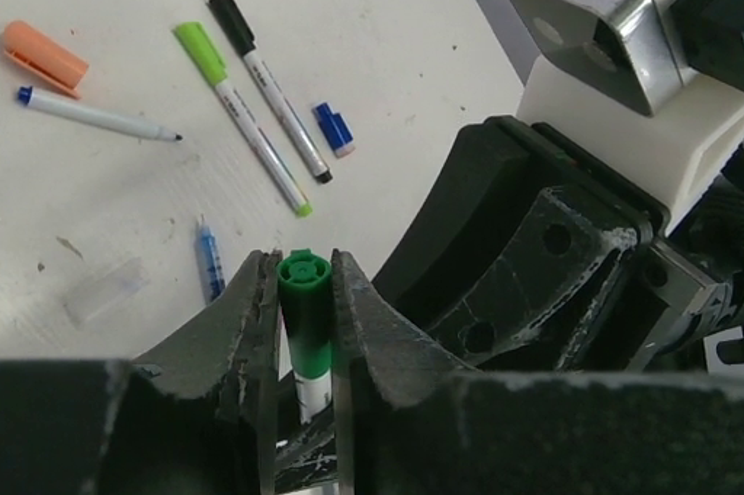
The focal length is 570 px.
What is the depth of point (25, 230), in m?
0.27
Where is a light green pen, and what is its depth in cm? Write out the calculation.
Position in the image: (192, 34)
Edges: (184, 23), (310, 212)
Size in the image = sqrt((310 - 184)^2 + (212 - 23)^2) = 227 px
Real size ≈ 13.9 cm
Depth = focal length * real size / size in the image = 570 * 13.9 / 227 = 34.9 cm
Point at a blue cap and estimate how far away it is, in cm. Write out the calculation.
Position in the image: (337, 132)
Edges: (321, 105), (347, 152)
Size in the image = sqrt((347 - 321)^2 + (152 - 105)^2) = 54 px
Real size ≈ 3.8 cm
Depth = focal length * real size / size in the image = 570 * 3.8 / 54 = 40.1 cm
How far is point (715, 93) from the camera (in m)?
0.13
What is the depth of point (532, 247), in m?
0.14
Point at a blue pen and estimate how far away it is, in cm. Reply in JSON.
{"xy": [211, 266], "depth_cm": 31.7}
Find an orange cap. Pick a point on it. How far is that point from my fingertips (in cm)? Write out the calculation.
Where the fingertips would meet: at (307, 265), depth ≈ 14.9 cm
Orange cap: at (31, 48), depth ≈ 27.1 cm
Forward = object depth - fingertip depth = 27.1 - 14.9 = 12.2 cm
Right of the fingertips ≈ -13.2 cm
Down from the fingertips ≈ -8.9 cm
Total distance = sqrt(forward^2 + right^2 + down^2) = sqrt(12.2^2 + (-13.2)^2 + (-8.9)^2) = 20.1 cm
